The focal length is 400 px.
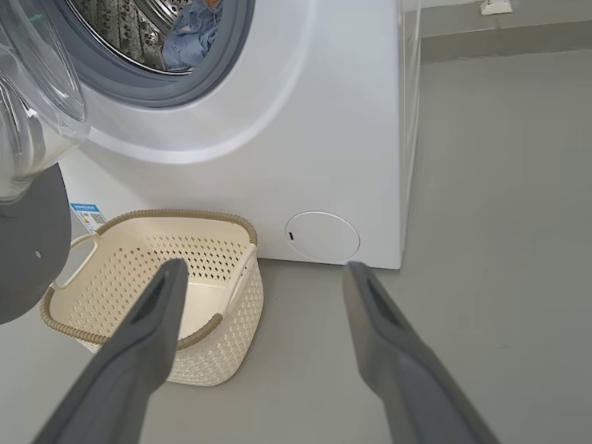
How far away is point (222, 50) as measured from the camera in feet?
1.330

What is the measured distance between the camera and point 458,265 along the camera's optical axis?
56.8 cm

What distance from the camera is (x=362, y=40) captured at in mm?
353

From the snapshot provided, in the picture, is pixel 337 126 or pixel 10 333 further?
pixel 10 333

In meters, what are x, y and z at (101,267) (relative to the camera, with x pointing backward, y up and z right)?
(-0.573, -0.071, -0.297)

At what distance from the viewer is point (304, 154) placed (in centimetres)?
45.7

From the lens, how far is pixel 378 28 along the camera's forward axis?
342mm

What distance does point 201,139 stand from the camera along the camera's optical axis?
49.8cm

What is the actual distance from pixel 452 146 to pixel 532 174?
0.148m

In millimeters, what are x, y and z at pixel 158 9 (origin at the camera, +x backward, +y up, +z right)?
(-669, 385, -246)

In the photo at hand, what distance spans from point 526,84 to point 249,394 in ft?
2.896

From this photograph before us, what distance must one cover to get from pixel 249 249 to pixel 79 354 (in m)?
0.344

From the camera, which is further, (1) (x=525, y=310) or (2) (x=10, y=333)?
(2) (x=10, y=333)

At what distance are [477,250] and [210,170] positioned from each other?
1.278 feet

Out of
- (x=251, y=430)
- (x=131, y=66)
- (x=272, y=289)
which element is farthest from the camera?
(x=272, y=289)

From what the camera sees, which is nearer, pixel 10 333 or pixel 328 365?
pixel 328 365

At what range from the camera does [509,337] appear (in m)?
0.478

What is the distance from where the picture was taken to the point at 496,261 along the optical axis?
56.1 cm

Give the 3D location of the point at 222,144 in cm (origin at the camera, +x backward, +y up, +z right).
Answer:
(-49.3, 9.9, -9.4)

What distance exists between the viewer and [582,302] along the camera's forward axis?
49.3 centimetres

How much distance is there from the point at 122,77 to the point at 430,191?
0.516m

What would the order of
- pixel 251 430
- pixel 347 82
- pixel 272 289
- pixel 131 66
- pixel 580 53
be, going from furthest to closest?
1. pixel 580 53
2. pixel 272 289
3. pixel 131 66
4. pixel 251 430
5. pixel 347 82

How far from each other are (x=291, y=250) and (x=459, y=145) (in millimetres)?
418
